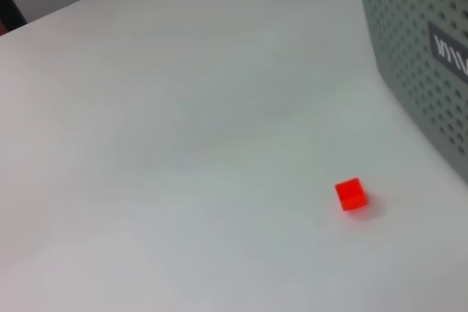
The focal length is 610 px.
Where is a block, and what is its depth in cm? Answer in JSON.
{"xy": [351, 195], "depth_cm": 37.5}
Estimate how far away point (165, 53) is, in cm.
58.3
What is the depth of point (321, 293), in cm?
34.8
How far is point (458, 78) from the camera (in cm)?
30.1
